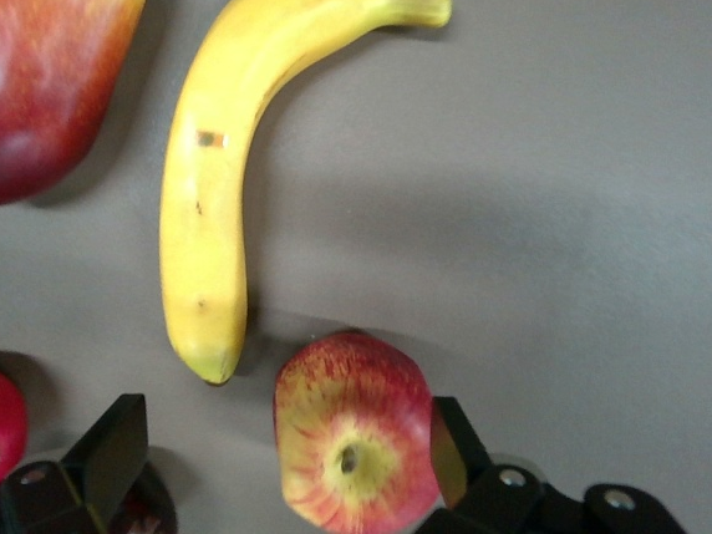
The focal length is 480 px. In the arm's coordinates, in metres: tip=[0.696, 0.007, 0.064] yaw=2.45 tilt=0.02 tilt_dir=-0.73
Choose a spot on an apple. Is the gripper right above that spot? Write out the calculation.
Apple: at (352, 397)
Where the gripper would land: (291, 405)
Error right in the picture ≈ 0.022 m
Error up in the picture ≈ 0.004 m
Picture right, in the arm's axes = (cos(yaw), sin(yaw)) = (cos(2.45), sin(2.45)) = (-0.770, 0.638)
Picture up, in the arm's axes = (-sin(yaw), cos(yaw)) = (-0.638, -0.770)
Move = error right × picture right + error up × picture up = 0.022 × (-0.770, 0.638) + 0.004 × (-0.638, -0.770) = (-0.019, 0.011) m
New position = tip + move = (0.696, 0.007) + (-0.019, 0.011) = (0.677, 0.018) m
Distance to move = √((-0.019)² + 0.011²) = 0.022 m
Lined up (within 0.02 m)? 0.022 ≥ 0.02, so no
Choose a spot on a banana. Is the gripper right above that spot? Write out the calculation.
Banana: at (313, 4)
Where the gripper would land: (291, 405)
Error right in the picture ≈ 0.010 m
Error up in the picture ≈ 0.149 m
Picture right, in the arm's axes = (cos(yaw), sin(yaw)) = (cos(2.45), sin(2.45)) = (-0.770, 0.638)
Picture up, in the arm's axes = (-sin(yaw), cos(yaw)) = (-0.638, -0.770)
Move = error right × picture right + error up × picture up = 0.010 × (-0.770, 0.638) + 0.149 × (-0.638, -0.770) = (-0.103, -0.108) m
New position = tip + move = (0.696, 0.007) + (-0.103, -0.108) = (0.593, -0.101) m
Distance to move = √((-0.103)² + (-0.108)²) = 0.149 m
Lined up (within 0.02 m)? 0.149 ≥ 0.02, so no
